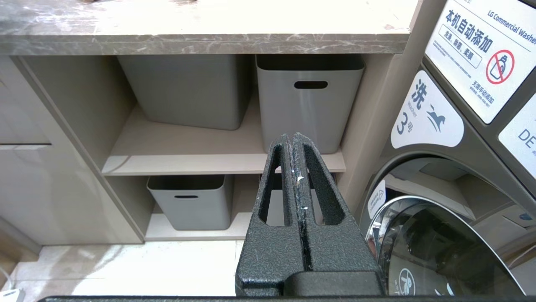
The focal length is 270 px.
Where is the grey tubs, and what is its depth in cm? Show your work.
Pixel: (310, 101)
Endpoints: (259, 104), (352, 104)
Apparent span = 352 - 259 = 93 px
Physical span: about 23.9 cm
Depth = focal length * physical span / apparent span = 270 * 23.9 / 93 = 69.4 cm
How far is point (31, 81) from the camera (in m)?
0.564
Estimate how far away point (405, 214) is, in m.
0.504
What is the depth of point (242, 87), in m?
0.857
